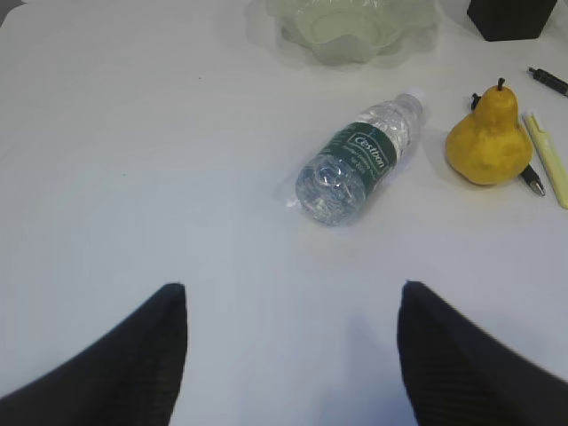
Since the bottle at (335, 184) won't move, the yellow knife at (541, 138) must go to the left in the image to meet it.
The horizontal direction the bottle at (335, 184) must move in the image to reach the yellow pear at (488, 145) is right.
